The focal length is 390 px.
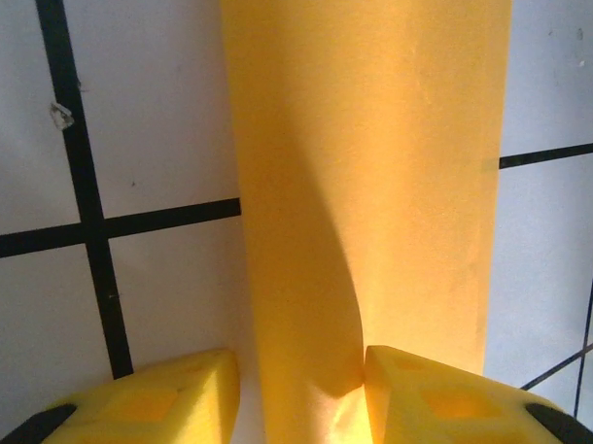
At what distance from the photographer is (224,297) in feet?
0.286

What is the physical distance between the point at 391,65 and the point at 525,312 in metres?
0.118

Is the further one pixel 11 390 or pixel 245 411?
pixel 245 411

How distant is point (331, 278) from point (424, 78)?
59mm

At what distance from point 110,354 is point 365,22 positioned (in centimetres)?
9.2

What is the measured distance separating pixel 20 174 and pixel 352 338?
0.276 ft

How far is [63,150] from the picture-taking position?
66mm

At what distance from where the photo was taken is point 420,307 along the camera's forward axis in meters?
0.119

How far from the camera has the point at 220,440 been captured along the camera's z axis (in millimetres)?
80

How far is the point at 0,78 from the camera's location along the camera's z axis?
60mm

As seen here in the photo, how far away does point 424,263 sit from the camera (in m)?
0.116

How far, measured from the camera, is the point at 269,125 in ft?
0.273

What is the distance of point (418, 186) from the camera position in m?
0.109

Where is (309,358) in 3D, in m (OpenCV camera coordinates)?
(0.003, 0.035, 0.099)

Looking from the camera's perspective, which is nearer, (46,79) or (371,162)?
(46,79)

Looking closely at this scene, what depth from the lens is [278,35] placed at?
8.0cm

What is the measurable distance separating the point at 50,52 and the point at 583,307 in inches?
8.73

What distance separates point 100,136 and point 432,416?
0.243 feet

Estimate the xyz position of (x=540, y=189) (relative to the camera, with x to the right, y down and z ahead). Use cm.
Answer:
(9.1, -1.2, 14.3)

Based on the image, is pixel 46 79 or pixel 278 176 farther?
pixel 278 176

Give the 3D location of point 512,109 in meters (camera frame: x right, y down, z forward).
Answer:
(0.071, -0.037, 0.126)
